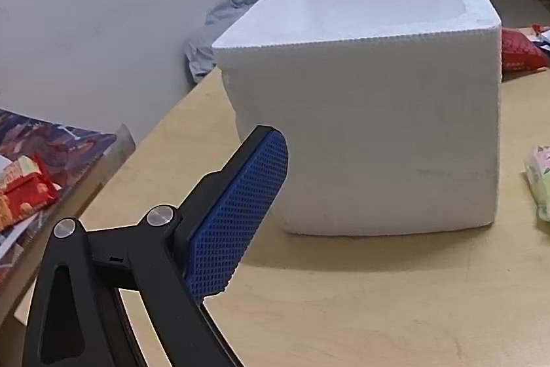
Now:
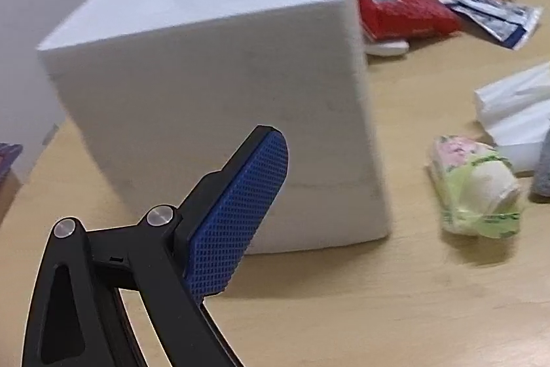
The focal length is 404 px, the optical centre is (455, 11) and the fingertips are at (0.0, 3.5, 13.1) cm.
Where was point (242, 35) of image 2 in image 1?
[402, 51]
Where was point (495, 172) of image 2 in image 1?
out of view
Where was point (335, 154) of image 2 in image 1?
[470, 147]
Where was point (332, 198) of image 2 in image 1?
[458, 186]
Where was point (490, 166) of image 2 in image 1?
out of view
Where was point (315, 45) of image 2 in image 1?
[471, 61]
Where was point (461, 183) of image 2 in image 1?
out of view
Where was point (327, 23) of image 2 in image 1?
[484, 45]
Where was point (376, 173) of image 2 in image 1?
[498, 167]
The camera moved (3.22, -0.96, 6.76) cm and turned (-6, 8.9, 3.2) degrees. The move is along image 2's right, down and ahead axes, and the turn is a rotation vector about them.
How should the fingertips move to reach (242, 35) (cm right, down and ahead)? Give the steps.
Same point in image 1: (402, 51)
Lens distortion: too large to triangulate
Depth: about 14.3 cm
Right of the camera: about -8.4 cm
Down from the camera: about 0.9 cm
From the fingertips = (right, down, depth) - fingertips = (-8.4, 0.9, 14.3) - (0.0, 3.5, 13.1) = (-8.4, -2.6, 1.2) cm
If I closed now, would that point be between the fingertips? no
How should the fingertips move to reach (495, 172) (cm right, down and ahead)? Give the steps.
Same point in image 1: out of view, so can't triangulate
Depth: about 22.0 cm
Right of the camera: about 2.3 cm
Down from the camera: about 9.3 cm
From the fingertips = (right, down, depth) - fingertips = (2.3, 9.3, 22.0) - (0.0, 3.5, 13.1) = (2.3, 5.8, 8.9) cm
If I closed now, would that point be between the fingertips? no
